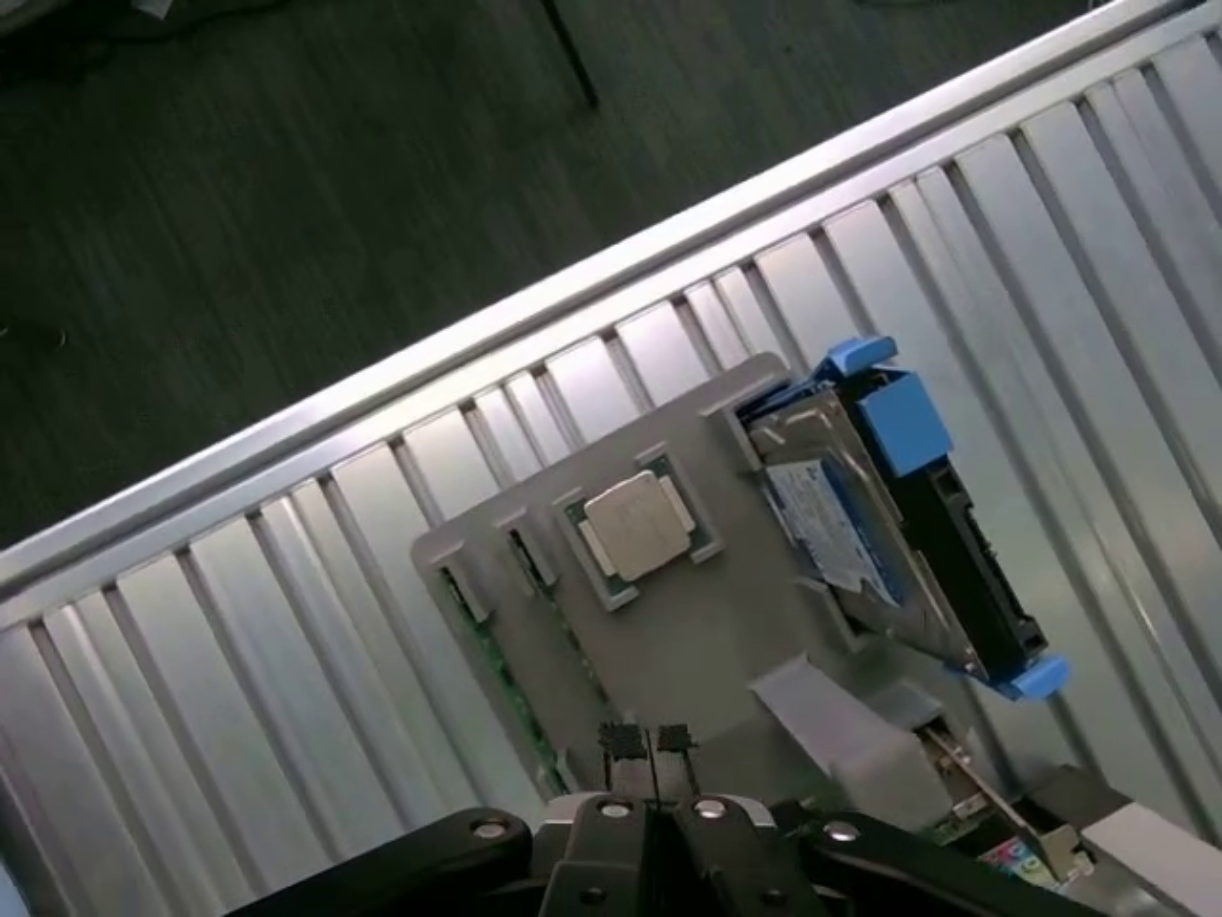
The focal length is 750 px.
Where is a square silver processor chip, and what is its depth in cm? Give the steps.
Location: (634, 520)
Opposite edges: (591, 551), (680, 502)
Span in pixels = sqrt((680 - 591)**2 + (551 - 502)**2) = 102 px
Physical span ~ 4.8 cm
Depth = focal length * physical span / span in pixels = 750 * 4.8 / 102 = 35.3 cm
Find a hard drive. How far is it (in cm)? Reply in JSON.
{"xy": [841, 532], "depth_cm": 28.4}
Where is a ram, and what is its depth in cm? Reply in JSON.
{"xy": [499, 673], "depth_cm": 34.7}
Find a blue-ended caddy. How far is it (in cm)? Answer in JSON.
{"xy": [944, 528], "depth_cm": 22.6}
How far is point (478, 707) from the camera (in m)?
0.370
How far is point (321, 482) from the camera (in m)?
0.380
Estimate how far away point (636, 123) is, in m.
1.256
